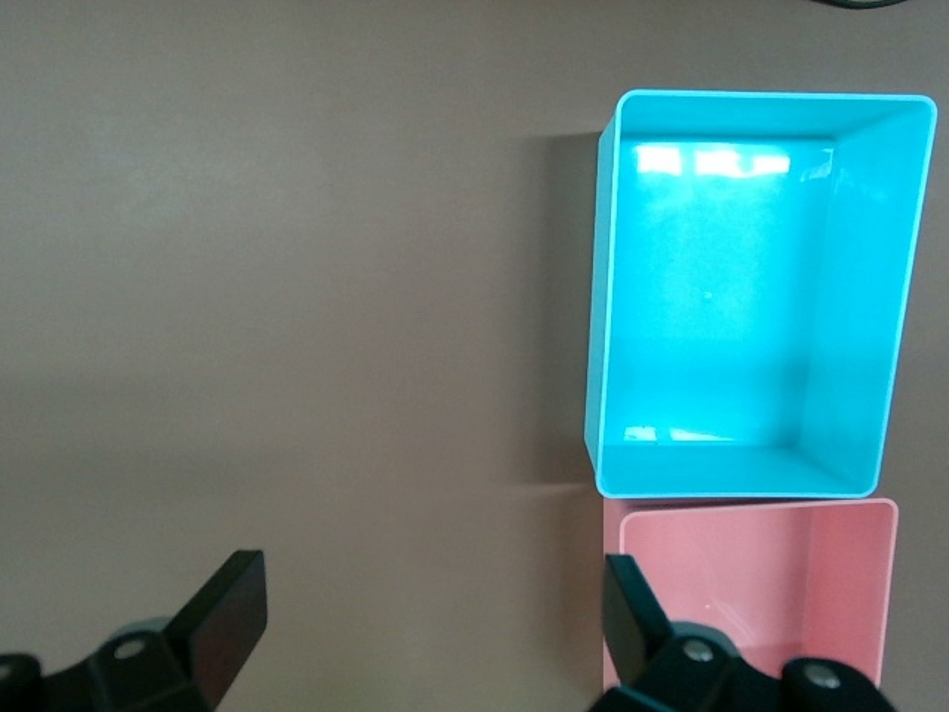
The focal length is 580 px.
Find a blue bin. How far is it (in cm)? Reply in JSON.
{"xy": [759, 214], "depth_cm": 53.3}
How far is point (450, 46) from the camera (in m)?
0.491
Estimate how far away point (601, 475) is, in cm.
47.8
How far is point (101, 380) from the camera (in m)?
0.540
